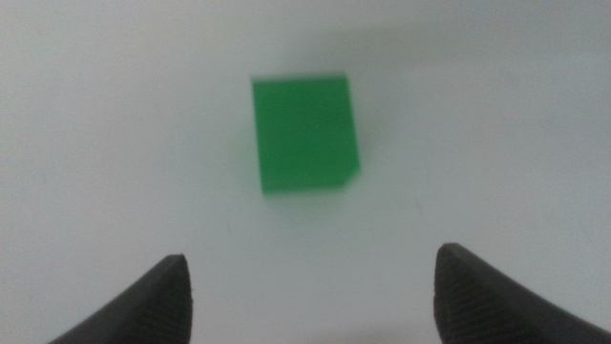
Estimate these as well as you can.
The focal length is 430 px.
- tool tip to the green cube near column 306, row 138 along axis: 10.7 cm
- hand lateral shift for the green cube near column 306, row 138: 0.4 cm to the left
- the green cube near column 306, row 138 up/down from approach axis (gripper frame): 0.7 cm up
